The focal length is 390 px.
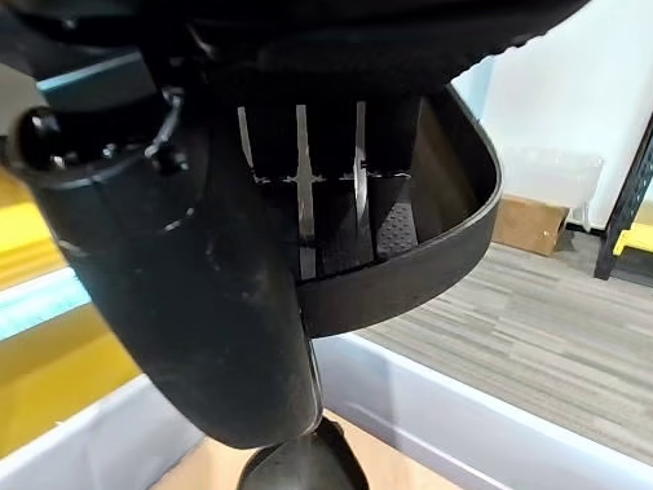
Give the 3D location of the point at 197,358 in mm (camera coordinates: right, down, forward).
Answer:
(-22, 19, 65)

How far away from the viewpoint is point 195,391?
2.72 inches

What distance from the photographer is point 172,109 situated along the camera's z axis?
50mm

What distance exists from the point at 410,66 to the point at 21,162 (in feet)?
0.19

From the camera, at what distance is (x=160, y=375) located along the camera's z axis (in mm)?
67

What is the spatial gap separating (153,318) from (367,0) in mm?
53

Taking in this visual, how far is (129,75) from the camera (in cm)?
4.7

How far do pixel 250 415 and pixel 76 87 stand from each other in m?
0.06

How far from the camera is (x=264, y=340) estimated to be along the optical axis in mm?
67

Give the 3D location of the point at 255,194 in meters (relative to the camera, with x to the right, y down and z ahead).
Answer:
(-0.012, -0.008, 0.065)

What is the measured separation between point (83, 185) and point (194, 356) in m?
0.03

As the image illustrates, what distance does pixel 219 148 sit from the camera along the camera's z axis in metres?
0.06

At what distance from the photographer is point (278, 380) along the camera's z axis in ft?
0.24

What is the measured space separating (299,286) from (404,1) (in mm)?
57

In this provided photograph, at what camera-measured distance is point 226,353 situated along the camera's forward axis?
66 millimetres

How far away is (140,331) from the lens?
6.1 centimetres

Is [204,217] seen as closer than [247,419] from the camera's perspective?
Yes

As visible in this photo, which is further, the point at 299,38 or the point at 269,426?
the point at 269,426

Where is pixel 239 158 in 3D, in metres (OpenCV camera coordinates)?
(-0.014, -0.014, 0.061)

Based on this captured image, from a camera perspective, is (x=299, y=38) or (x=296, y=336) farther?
(x=296, y=336)

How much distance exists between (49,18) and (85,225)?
25 mm
